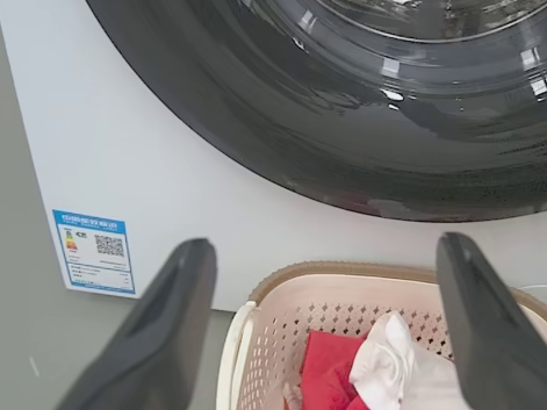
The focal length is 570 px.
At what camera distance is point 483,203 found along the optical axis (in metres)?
0.421

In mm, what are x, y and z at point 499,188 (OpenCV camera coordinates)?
(173, -13, 412)

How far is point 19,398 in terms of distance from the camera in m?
0.529

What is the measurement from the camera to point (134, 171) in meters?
0.490

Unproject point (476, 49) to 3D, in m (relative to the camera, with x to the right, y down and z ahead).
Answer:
(0.150, -0.116, 0.397)

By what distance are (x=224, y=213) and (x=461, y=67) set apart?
236 millimetres

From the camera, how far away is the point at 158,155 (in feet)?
1.555

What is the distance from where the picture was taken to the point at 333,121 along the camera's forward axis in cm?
42.2

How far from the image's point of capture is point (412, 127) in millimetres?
412

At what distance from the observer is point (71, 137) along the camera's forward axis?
477mm

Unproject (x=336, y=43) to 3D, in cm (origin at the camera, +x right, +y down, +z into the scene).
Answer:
(4.6, -11.9, 40.5)

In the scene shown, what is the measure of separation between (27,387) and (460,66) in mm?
469

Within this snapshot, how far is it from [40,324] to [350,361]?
1.017 ft

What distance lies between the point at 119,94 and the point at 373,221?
0.752 feet

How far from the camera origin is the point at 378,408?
444 mm

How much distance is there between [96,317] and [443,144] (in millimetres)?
389

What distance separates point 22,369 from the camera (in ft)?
1.800

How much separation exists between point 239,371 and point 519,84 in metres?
0.305
